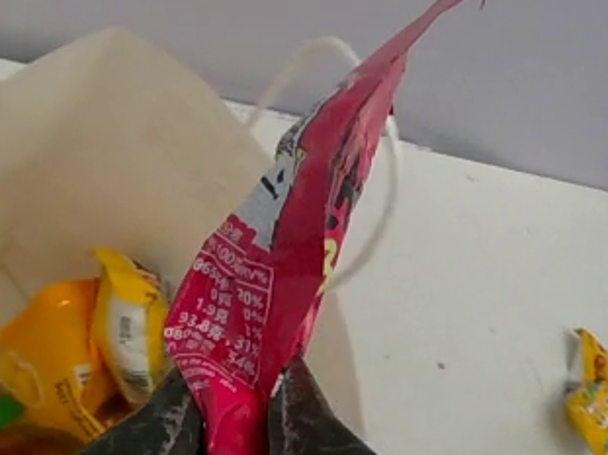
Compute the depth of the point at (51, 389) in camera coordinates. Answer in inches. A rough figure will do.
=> Roughly 15 inches from the viewpoint.
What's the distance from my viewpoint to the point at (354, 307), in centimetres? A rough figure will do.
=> Somewhere near 65 centimetres.
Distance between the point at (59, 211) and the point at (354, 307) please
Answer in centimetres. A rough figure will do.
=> Looks like 29 centimetres.
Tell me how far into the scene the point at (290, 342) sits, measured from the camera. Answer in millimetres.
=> Roughly 125 millimetres from the viewpoint.
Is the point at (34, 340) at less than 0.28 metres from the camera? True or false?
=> false
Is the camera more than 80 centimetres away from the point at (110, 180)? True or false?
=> false
